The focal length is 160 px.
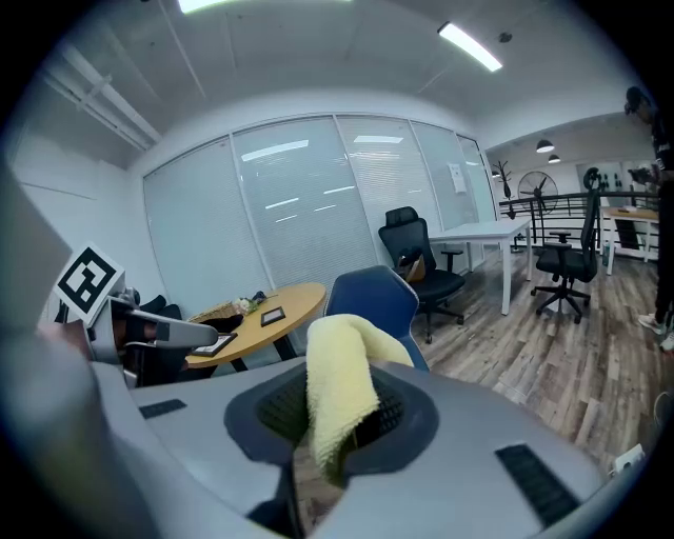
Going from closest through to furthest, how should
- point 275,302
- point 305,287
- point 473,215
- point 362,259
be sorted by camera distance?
point 275,302 < point 305,287 < point 362,259 < point 473,215

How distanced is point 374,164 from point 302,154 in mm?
748

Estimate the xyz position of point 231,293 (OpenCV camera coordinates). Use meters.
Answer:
(-0.951, 0.170, 1.270)

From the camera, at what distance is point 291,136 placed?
1223 mm

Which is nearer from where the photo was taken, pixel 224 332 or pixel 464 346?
pixel 224 332

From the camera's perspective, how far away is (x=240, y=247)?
49.23 inches

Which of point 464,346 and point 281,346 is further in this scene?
point 464,346

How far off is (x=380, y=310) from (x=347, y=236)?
0.94m

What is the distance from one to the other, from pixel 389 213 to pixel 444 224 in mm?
986

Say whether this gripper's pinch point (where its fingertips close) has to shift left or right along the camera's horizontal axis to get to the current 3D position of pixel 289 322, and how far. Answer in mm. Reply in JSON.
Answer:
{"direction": "left", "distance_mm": 183}

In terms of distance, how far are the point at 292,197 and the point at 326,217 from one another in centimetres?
36.3

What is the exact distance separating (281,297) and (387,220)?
119.9 centimetres

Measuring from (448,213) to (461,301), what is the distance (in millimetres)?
1199

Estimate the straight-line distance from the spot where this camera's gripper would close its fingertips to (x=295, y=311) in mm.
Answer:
630

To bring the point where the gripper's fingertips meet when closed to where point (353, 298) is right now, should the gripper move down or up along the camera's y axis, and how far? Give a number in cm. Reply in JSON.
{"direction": "down", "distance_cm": 6.4}

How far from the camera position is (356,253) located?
1.54m

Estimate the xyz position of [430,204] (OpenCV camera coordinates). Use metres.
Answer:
(1.162, -0.872, 1.739)

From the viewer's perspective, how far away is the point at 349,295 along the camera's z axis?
0.77m

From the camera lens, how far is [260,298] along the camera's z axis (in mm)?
987

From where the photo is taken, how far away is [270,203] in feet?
4.16

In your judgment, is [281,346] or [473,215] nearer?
[281,346]

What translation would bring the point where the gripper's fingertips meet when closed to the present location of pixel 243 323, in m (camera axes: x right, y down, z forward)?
(-0.465, 0.197, 0.612)

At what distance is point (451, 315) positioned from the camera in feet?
4.04

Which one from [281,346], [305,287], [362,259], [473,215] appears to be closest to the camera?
[281,346]

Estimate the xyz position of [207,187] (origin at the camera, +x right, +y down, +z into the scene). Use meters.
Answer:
(-1.153, -0.771, 1.085)

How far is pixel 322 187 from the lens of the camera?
1.37 metres

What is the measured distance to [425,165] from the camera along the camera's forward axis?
166.6cm
